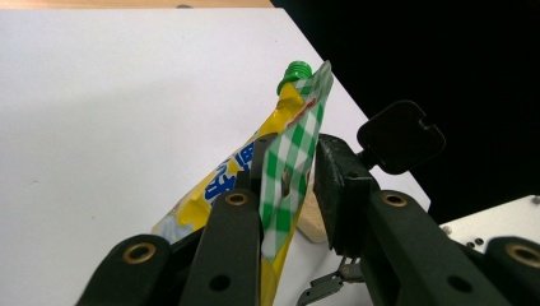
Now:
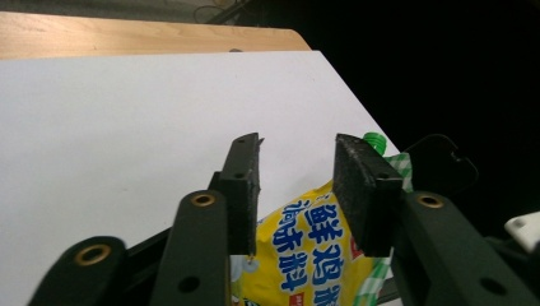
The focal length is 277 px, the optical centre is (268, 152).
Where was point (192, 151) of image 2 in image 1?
[129, 127]
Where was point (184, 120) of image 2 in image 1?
[117, 91]
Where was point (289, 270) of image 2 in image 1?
hidden
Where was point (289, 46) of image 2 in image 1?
[249, 2]
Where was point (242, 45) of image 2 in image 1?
[194, 1]
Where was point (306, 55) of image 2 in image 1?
[267, 13]
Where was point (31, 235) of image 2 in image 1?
out of view
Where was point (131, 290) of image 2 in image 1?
on the gripper
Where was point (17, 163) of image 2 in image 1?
out of view
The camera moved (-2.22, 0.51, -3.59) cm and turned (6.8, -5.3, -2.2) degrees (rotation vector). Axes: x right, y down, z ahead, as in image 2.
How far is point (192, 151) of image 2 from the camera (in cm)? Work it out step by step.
In image 1: (129, 127)
Lens distortion: small
With the camera's turn undone = (129, 127) rotated by (-6.8, 5.3, 2.2) degrees = (161, 156)
Disparity in x = 161 - 192 = -31 px
Pixels from centre = 161 - 268 = -107 px
Depth = (focal length * move right - pixels from centre * move ahead) / disparity = (277 * (-2.22) - (-107) * (-3.59)) / (-31) = (-614.94 - 384.13) / (-31) = -999.07 / (-31) = 32.2 cm
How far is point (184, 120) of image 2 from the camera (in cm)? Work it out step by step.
In image 1: (117, 91)
Lens distortion: small
With the camera's turn undone = (117, 91) rotated by (-6.8, 5.3, 2.2) degrees = (153, 122)
Disparity in x = 153 - 184 = -31 px
Pixels from centre = 153 - 268 = -115 px
Depth = (focal length * move right - pixels from centre * move ahead) / disparity = (277 * (-2.22) - (-115) * (-3.59)) / (-31) = (-614.94 - 412.85) / (-31) = -1027.79 / (-31) = 33.2 cm
